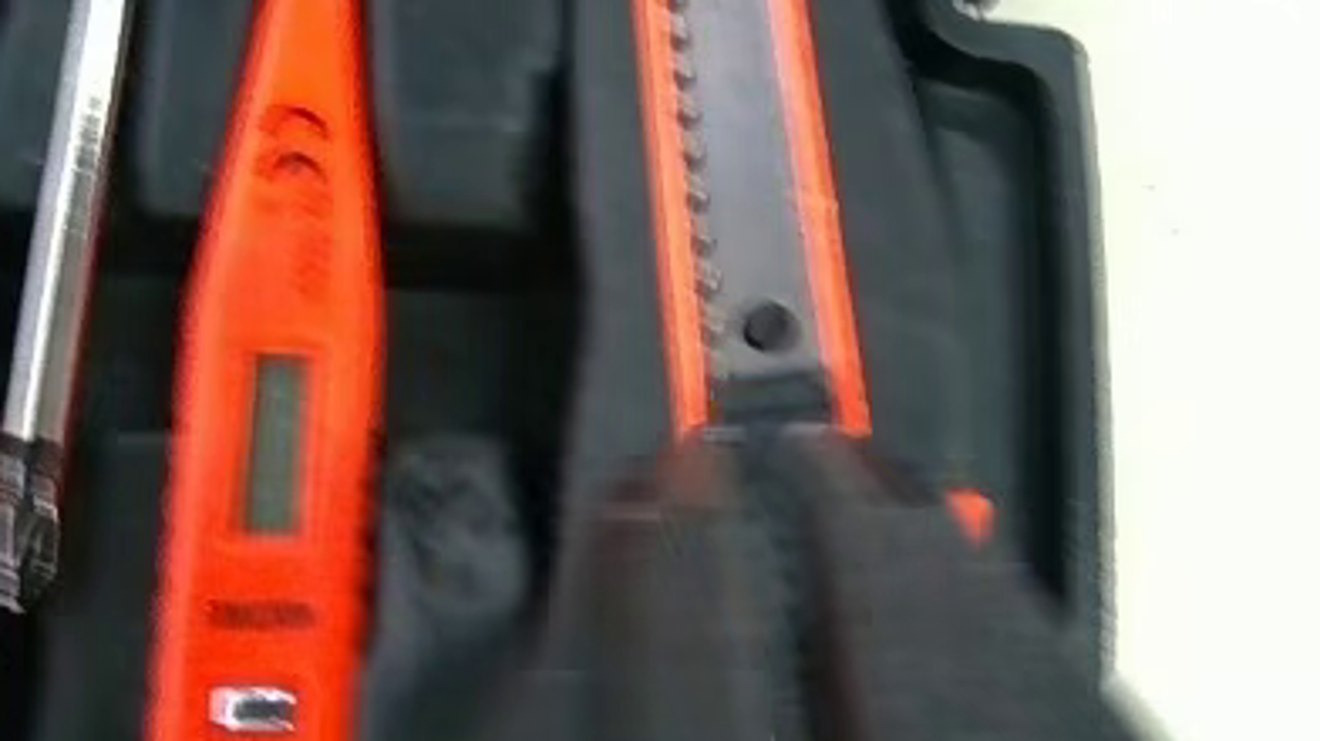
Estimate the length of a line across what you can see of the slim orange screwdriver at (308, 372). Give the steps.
Real size ≈ 1.8 cm
Edges: (179, 365), (381, 376)
Size in the image = √((381 - 179)² + (376 - 365)²) = 202 px
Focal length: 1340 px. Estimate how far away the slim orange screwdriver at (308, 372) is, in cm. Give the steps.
Distance from the camera = focal length × real size / size in the image = 1340 × 1.8 / 202 = 11.9 cm
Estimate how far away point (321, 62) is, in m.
0.129
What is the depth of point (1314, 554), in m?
0.156
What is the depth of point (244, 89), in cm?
12.9
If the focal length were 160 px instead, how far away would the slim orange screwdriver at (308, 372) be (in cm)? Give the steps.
Distance from the camera = focal length × real size / size in the image = 160 × 1.8 / 202 = 1.4 cm
